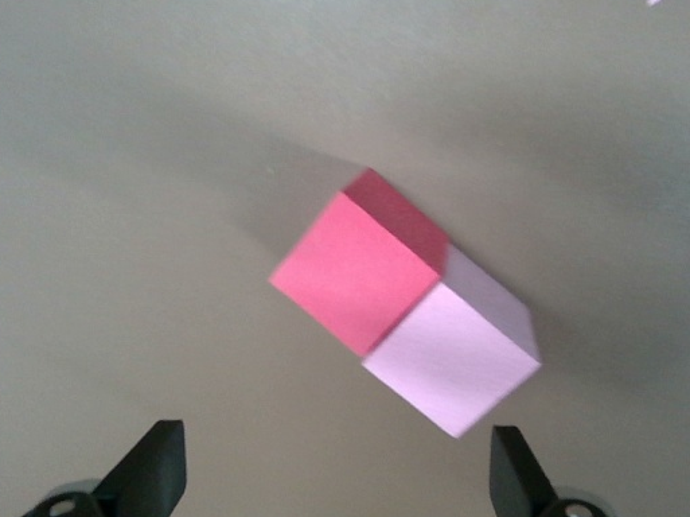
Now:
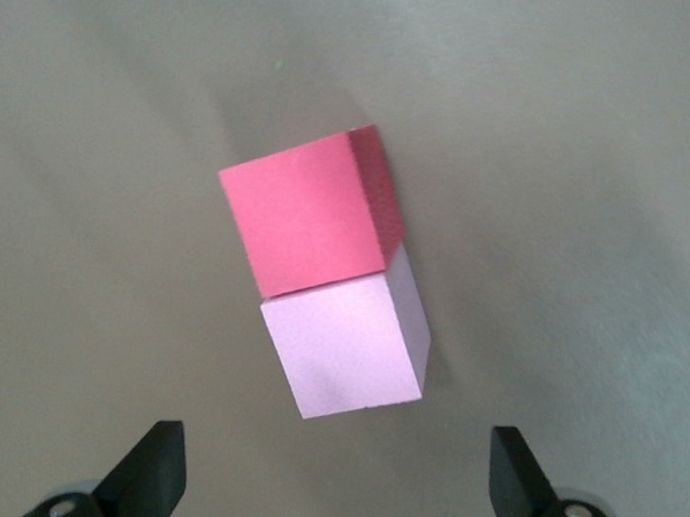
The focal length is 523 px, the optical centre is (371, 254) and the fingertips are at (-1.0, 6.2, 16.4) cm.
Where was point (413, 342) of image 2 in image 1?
[506, 321]
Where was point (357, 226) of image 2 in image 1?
[395, 256]
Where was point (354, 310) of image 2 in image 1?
[438, 324]
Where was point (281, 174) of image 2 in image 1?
[315, 251]
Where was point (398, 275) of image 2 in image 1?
[458, 273]
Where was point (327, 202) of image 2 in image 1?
[361, 252]
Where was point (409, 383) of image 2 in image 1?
[521, 357]
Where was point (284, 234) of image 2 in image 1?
[344, 297]
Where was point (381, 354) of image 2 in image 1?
[485, 347]
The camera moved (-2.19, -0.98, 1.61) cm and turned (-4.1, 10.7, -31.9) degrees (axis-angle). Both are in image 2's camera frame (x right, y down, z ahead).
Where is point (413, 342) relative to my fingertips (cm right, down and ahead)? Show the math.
In image 1: (506, 321)
Lens distortion: small
With the camera's turn undone = (506, 321) rotated by (4.1, -10.7, 31.9) degrees = (366, 317)
Disparity in x = 366 − 413 = -47 px
Pixels from centre = 366 − 371 = -5 px
Depth = (focal length × move right − pixels from centre × move ahead) ÷ disparity = (523 × (-2.19) − (-5) × 1.61) ÷ (-47) = (-1145.37 − (-8.05)) ÷ (-47) = -1137.32 ÷ (-47) = 24.2 cm
Right of the camera = (x − centre x) × depth ÷ focal length = (413 − 371) × 24.2 ÷ 523 = 1.9 cm
Down from the camera = (y − centre y) × depth ÷ focal length = (342 − 254) × 24.2 ÷ 523 = 4.1 cm
From the fingertips = (right, down, depth) − fingertips = (1.9, 4.1, 24.2) − (-1.0, 6.2, 16.4) = (2.9, -2.1, 7.8) cm
Is that point where the fingertips would close? no
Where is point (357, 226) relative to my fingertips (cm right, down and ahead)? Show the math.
In image 1: (395, 256)
Lens distortion: small
With the camera's turn undone = (395, 256) rotated by (4.1, -10.7, 31.9) degrees = (307, 206)
Disparity in x = 307 − 357 = -50 px
Pixels from centre = 307 − 371 = -64 px
Depth = (focal length × move right − pixels from centre × move ahead) ÷ disparity = (523 × (-2.19) − (-64) × 1.61) ÷ (-50) = (-1145.37 − (-103.04)) ÷ (-50) = -1042.33 ÷ (-50) = 20.8 cm
Right of the camera = (x − centre x) × depth ÷ focal length = (357 − 371) × 20.8 ÷ 523 = -0.6 cm
Down from the camera = (y − centre y) × depth ÷ focal length = (226 − 254) × 20.8 ÷ 523 = -1.1 cm
From the fingertips = (right, down, depth) − fingertips = (-0.6, -1.1, 20.8) − (-1.0, 6.2, 16.4) = (0.4, -7.3, 4.4) cm
Is that point where the fingertips would close? no
